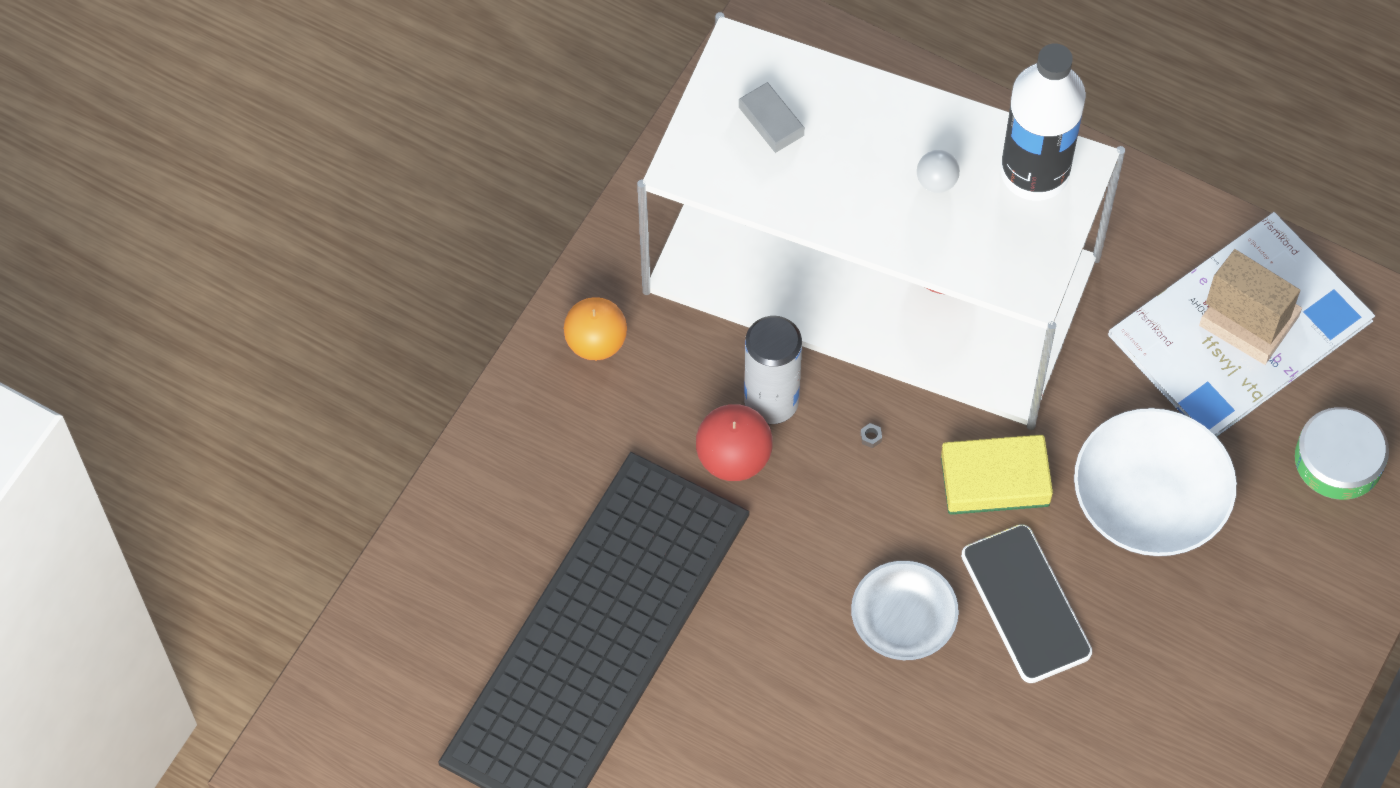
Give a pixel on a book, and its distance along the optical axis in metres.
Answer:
[1216, 365], 3.054 metres

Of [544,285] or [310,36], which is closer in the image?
[544,285]

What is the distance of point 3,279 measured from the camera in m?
4.10

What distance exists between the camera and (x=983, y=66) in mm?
4235

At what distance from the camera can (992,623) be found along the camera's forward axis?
295.1cm

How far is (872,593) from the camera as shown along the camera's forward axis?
2.95 meters

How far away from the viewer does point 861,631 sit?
9.604 ft

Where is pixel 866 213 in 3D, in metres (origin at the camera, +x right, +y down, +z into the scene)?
(0.153, -0.166, 2.899)

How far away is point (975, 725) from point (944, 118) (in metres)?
0.57

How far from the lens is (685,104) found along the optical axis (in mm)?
2952

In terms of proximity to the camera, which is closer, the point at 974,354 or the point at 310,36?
the point at 974,354

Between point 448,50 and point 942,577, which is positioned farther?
point 448,50

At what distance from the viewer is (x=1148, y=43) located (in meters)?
4.25

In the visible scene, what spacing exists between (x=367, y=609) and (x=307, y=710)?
0.370 ft

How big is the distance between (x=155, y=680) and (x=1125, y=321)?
124.3cm

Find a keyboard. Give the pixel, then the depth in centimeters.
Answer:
[596, 633], 293.4 centimeters

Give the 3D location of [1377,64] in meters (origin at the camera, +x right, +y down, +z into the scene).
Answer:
(0.911, -0.443, 4.232)

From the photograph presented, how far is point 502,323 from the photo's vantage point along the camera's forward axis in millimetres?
4069

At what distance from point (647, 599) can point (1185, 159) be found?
149.4cm
